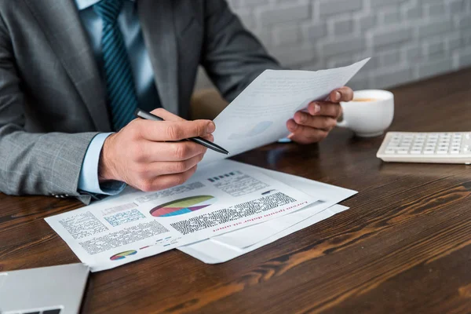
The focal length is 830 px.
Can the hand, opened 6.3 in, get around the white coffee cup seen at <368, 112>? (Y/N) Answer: Y.
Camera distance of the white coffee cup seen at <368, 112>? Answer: 142.8 cm.
